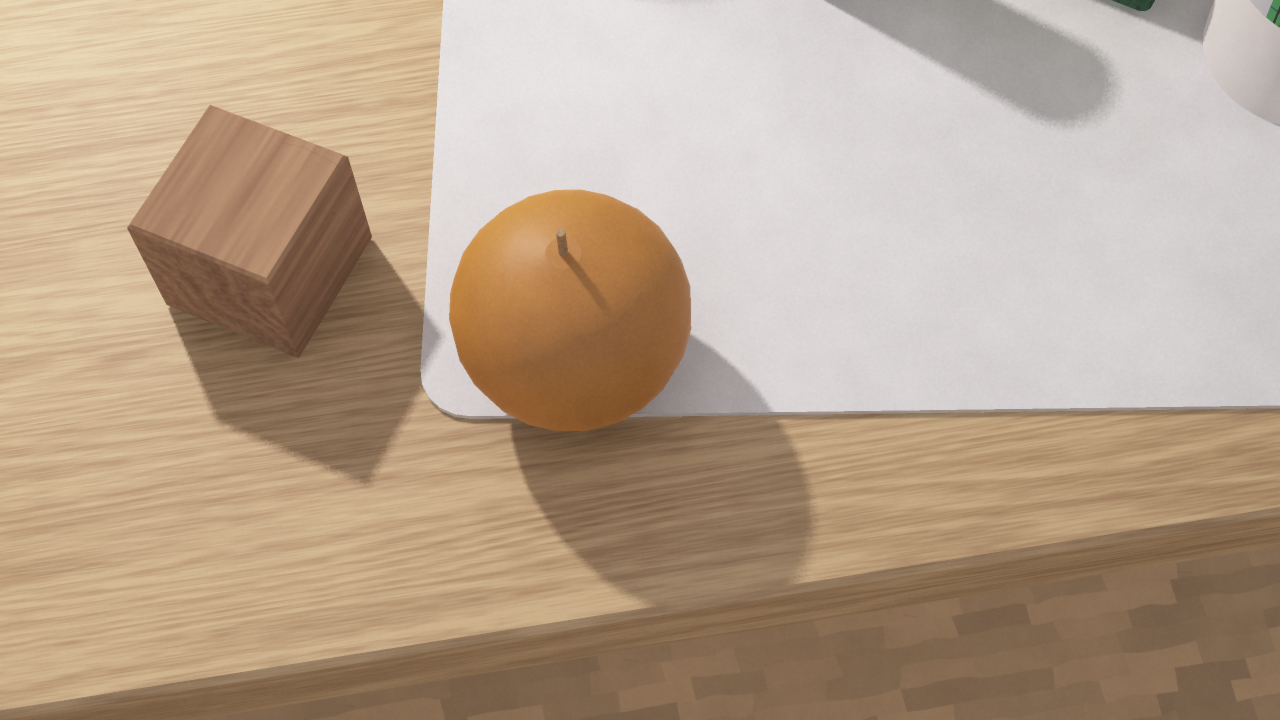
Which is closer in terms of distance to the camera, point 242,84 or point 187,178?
point 187,178

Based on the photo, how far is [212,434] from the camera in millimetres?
538

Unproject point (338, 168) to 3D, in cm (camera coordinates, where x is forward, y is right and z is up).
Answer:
(52.6, -8.4, 5.3)

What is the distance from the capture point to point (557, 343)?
1.592 feet

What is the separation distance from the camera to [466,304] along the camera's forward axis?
19.58 inches

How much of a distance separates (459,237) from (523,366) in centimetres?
8.8

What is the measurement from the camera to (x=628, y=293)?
489 mm

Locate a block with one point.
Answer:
(252,230)

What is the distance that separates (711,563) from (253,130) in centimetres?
17.7

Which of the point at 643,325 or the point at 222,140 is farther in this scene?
the point at 222,140

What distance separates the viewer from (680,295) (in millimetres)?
502

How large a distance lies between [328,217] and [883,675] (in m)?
0.703

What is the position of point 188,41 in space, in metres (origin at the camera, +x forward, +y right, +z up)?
(0.604, -0.145, 0.102)

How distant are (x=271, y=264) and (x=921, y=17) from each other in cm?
22.4

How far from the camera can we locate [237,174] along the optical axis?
20.69 inches

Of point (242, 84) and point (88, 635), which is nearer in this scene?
point (88, 635)

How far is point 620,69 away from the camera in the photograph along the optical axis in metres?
0.591

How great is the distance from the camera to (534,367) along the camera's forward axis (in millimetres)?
489
